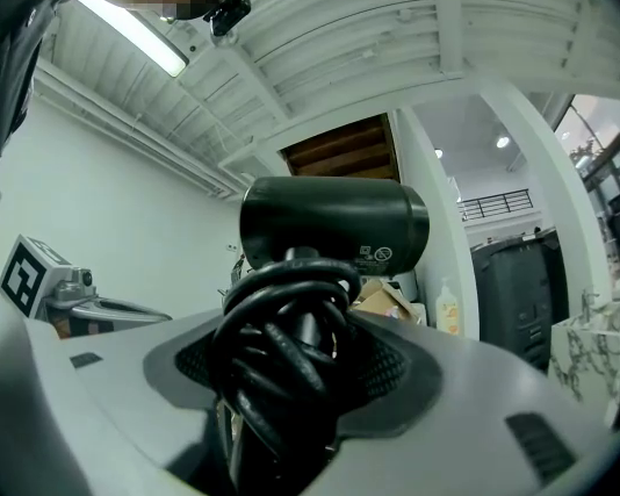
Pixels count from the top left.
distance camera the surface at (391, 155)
1.74 m
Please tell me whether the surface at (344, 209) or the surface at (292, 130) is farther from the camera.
the surface at (292, 130)
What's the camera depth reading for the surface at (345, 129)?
1.71 m
